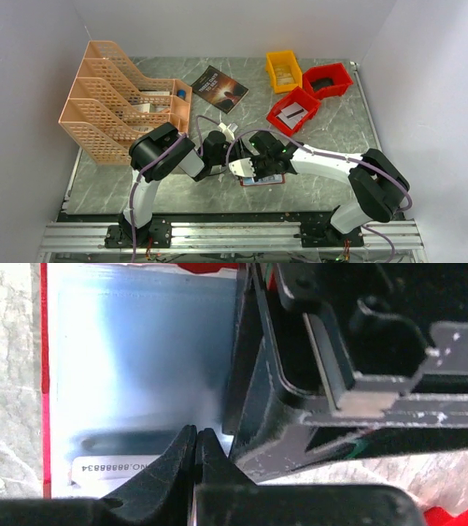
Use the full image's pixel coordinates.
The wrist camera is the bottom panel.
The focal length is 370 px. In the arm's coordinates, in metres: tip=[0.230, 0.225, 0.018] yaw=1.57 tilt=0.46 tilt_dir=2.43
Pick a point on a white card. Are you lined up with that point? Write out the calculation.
White card: at (107, 466)
Going straight down, the gripper lands at: (202, 423)
Offset right in the picture ≈ -0.040 m
Offset up in the picture ≈ -0.010 m
Picture right, in the arm's axes = (cos(yaw), sin(yaw)) = (cos(1.57), sin(1.57)) = (0.001, 1.000)
Picture up, in the arm's axes = (-sin(yaw), cos(yaw)) = (-1.000, 0.001)
Move = offset right * picture right + offset up * picture up = -0.040 * (0.001, 1.000) + (-0.010) * (-1.000, 0.001) = (0.010, -0.040) m
Target = tip + move = (0.230, 0.225) + (0.010, -0.040) = (0.240, 0.185) m
Length of the move = sqrt(0.010^2 + (-0.040)^2) = 0.041 m
Lined up (within 0.02 m)? 0.041 >= 0.02, so no
